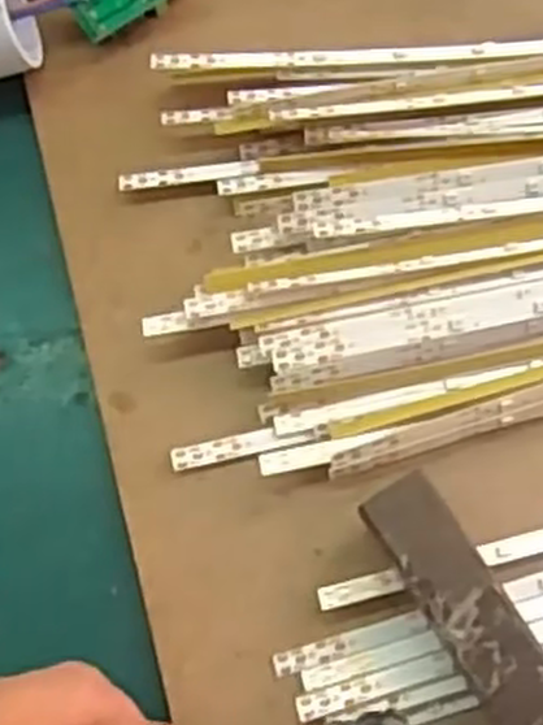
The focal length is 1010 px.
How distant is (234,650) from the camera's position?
27.5cm

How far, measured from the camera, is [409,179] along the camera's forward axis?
30.2 centimetres

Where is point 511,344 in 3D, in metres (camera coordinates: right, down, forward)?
(0.069, -0.005, 0.287)

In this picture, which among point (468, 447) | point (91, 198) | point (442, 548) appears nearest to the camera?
point (442, 548)

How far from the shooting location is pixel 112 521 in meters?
0.292

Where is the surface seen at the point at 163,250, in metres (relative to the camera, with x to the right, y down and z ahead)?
(-0.032, -0.034, 0.312)

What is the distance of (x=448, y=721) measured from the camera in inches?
10.38

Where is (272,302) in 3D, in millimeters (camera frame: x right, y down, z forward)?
(1, -17, 289)

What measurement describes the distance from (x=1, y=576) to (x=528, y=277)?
17.0 cm

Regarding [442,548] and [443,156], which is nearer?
[442,548]

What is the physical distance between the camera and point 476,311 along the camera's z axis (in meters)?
0.282

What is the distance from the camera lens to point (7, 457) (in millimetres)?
300

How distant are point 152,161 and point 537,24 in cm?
13.3

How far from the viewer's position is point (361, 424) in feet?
0.935

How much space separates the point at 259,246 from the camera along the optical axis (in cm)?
30.1

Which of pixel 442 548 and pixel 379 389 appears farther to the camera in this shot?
pixel 379 389

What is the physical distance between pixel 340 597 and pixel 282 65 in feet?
0.532

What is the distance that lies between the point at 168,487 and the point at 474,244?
0.367 ft

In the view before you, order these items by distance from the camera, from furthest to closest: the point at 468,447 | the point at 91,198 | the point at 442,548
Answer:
the point at 91,198 > the point at 468,447 > the point at 442,548

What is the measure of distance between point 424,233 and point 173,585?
0.122 m

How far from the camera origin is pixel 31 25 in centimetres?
33.4

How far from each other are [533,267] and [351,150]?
0.220 feet

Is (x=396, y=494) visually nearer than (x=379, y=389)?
Yes
